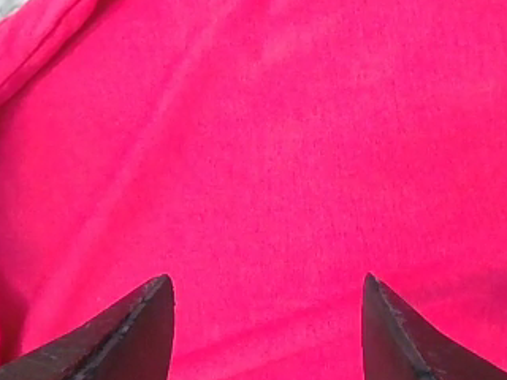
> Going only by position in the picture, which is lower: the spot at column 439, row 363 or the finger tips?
The spot at column 439, row 363.
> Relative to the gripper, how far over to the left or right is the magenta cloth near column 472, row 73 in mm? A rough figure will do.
Right by 65 mm.
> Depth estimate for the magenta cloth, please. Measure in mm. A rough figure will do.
202 mm.
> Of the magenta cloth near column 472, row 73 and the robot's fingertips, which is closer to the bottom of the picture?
The robot's fingertips.
